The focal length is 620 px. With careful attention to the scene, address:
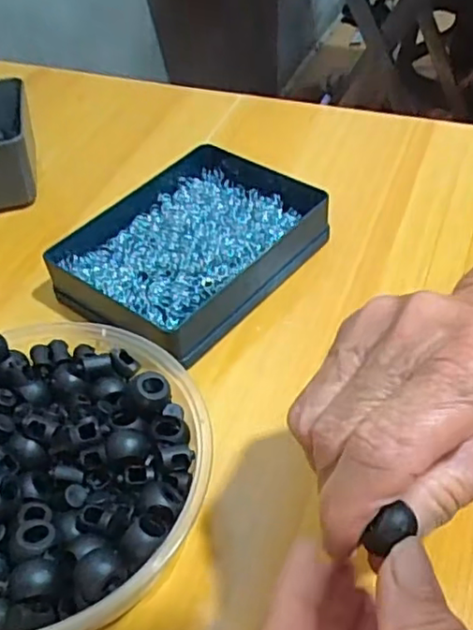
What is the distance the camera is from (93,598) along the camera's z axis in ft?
0.658

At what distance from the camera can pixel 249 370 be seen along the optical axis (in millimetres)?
343

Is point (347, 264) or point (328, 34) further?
point (328, 34)

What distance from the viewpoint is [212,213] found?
0.404 meters

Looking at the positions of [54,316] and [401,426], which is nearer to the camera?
[401,426]

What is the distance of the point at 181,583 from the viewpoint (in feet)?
0.817

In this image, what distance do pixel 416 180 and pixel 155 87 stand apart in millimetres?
247

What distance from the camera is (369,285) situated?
1.249 feet

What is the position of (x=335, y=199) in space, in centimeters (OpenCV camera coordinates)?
(6.8, -7.8, 43.4)

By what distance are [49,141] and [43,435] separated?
334mm

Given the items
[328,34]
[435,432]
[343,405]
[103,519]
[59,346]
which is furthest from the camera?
[328,34]

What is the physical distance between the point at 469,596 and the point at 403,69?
4.299 ft

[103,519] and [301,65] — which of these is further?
[301,65]

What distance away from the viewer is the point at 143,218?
0.404 metres

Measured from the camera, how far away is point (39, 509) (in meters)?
0.238

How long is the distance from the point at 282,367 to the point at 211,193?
14.0 cm

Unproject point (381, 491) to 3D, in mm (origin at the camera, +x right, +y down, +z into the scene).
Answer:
(42, 51, 171)

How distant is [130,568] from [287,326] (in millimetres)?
189

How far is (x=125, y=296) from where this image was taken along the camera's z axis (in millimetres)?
366

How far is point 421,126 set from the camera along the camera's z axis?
490 mm

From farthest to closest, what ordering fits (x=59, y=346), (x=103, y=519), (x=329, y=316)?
(x=329, y=316) > (x=59, y=346) > (x=103, y=519)

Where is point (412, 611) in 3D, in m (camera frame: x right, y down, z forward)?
(0.047, 0.079, 0.156)

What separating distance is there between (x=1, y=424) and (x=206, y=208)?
20.5cm
